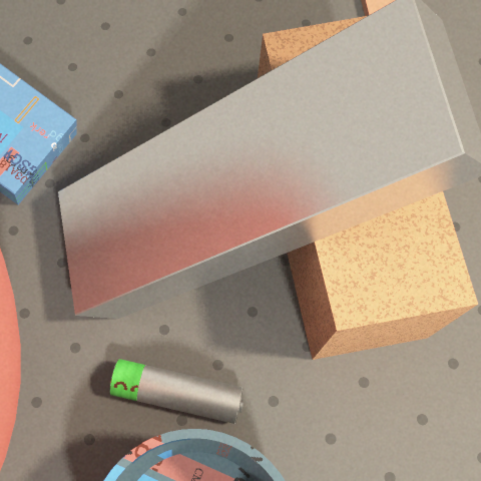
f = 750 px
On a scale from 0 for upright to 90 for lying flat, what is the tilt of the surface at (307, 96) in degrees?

51 deg

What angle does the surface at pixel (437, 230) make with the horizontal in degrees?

0 deg

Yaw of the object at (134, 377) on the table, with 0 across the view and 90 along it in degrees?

12 deg

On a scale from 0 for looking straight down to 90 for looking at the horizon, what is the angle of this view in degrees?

18 deg

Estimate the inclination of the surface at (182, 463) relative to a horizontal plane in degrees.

0 deg

